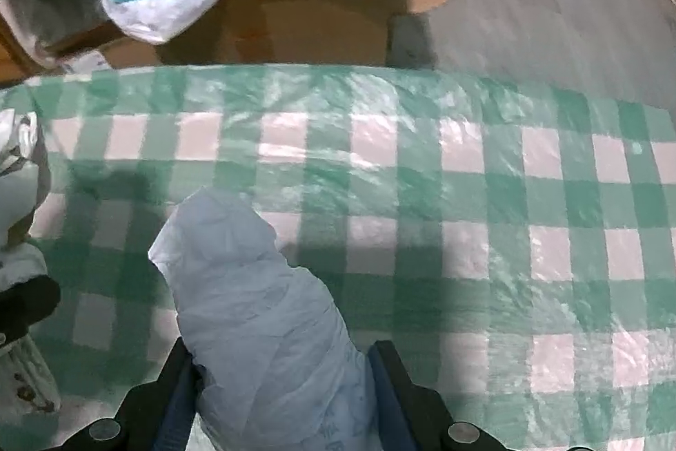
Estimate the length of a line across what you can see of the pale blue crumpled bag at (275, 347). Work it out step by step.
True span: about 3.8 cm
Edge pixels: (200, 371), (346, 325)
Span in pixels = sqrt((346 - 200)^2 + (371 - 325)^2) = 153 px
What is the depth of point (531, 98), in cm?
24.9
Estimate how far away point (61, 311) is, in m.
0.261
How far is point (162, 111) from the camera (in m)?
0.291
